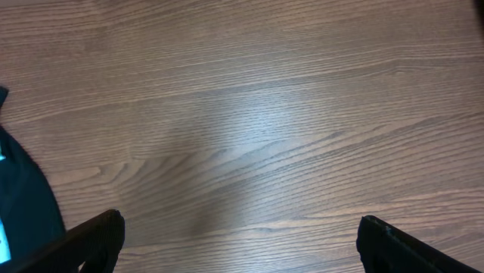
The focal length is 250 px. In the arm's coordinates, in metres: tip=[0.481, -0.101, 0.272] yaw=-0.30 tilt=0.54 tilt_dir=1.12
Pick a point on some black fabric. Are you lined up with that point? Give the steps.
Black fabric: at (31, 217)
Spot straight below the gripper: (226, 174)
Offset right in the picture ≈ -0.275 m
Offset up in the picture ≈ -0.061 m
Picture right, in the arm's axes = (cos(yaw), sin(yaw)) = (cos(-0.30), sin(-0.30)) = (0.955, -0.296)
Picture up, in the arm's axes = (-sin(yaw), cos(yaw)) = (0.296, 0.955)
Move = offset right * picture right + offset up * picture up = -0.275 * (0.955, -0.296) + (-0.061) * (0.296, 0.955) = (-0.281, 0.023) m
New position = tip + move = (0.481, -0.101) + (-0.281, 0.023) = (0.200, -0.078) m
Length of the move = sqrt((-0.281)^2 + 0.023^2) = 0.282 m
Lined up (within 0.02 m)? 0.282 >= 0.02, so no
